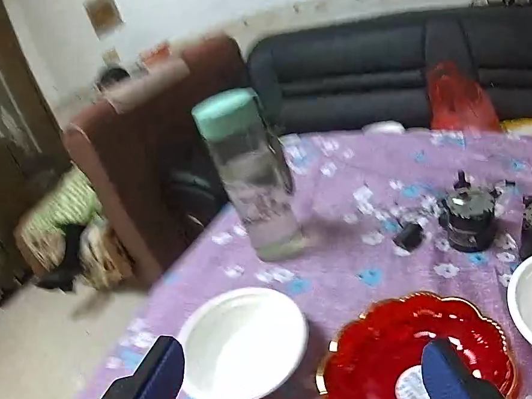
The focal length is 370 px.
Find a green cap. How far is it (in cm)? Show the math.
Position in the image: (225, 115)
Edge pixels: (197, 126), (257, 101)
Span in the image = √((257 - 197)² + (126 - 101)²) = 65 px
Physical span ≈ 6.7 cm
Distance from the camera = focal length × physical span / span in the image = 370 × 6.7 / 65 = 38.1 cm
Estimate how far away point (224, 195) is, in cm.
133.1
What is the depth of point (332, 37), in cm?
134.6
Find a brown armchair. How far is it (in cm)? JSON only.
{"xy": [115, 139], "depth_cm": 118.0}
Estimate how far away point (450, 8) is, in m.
1.184
